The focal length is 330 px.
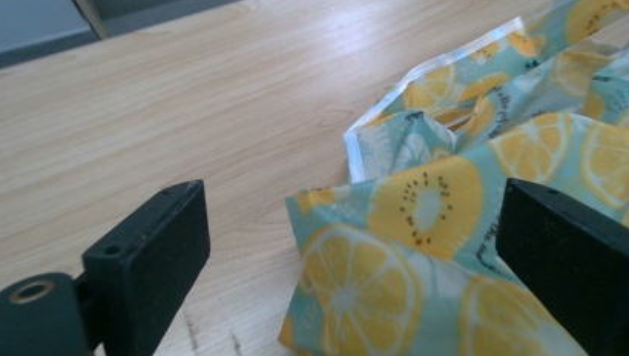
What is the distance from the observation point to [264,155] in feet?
0.817

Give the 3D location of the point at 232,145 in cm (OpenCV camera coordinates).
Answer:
(-6.2, -2.5, 25.3)

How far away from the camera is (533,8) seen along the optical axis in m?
0.350

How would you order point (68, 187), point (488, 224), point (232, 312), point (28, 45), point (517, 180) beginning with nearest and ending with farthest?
1. point (517, 180)
2. point (488, 224)
3. point (232, 312)
4. point (68, 187)
5. point (28, 45)

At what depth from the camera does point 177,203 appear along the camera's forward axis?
0.080 m

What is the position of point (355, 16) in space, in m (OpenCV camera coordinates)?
(0.041, -0.165, 0.337)

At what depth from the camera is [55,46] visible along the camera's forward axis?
42.06 inches

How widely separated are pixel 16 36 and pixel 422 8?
122.1 cm

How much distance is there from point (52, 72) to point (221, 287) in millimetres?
251

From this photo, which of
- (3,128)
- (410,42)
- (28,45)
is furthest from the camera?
(28,45)

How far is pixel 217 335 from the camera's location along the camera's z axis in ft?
0.614

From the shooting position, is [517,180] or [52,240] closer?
[517,180]

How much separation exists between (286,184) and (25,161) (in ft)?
0.631

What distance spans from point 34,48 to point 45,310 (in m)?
1.363

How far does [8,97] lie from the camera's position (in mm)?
274

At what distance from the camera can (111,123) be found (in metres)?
0.262

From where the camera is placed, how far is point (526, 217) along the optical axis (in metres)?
0.083

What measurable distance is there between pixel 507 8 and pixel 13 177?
47.1 centimetres

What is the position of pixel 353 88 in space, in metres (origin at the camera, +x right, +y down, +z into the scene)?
(0.034, -0.077, 0.286)

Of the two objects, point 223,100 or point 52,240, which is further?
point 223,100

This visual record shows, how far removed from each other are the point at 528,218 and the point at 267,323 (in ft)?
0.502

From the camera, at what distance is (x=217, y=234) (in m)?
0.217

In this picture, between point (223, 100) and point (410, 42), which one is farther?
point (410, 42)
